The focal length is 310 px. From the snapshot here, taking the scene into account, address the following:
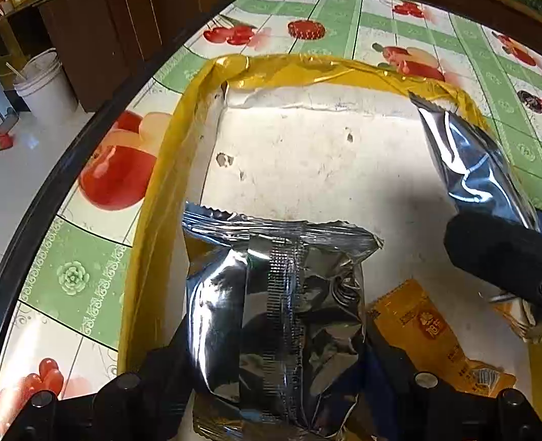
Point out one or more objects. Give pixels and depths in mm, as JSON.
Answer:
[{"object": "yellow-rimmed tray", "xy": [170, 169], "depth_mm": 137}]

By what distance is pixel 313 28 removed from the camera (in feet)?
0.96

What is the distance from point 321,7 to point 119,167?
339 millimetres

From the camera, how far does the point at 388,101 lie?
201 millimetres

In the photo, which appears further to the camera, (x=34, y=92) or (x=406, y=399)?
(x=34, y=92)

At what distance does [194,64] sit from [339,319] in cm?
25.0

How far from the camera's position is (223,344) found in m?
0.09

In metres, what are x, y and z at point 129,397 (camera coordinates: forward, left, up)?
(0.064, 0.036, -0.044)

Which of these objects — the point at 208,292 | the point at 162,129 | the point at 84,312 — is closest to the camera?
the point at 208,292

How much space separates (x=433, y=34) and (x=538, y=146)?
0.20 metres

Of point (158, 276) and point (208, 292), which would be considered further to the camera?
point (158, 276)

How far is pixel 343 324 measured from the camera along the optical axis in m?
0.09

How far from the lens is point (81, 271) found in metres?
0.16

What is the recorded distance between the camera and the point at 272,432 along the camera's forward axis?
79 mm

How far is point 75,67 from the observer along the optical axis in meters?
1.17

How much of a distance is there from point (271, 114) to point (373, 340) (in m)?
0.17

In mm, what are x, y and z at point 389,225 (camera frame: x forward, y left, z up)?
(167, -66, -2)

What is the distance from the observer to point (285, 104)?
0.21 m
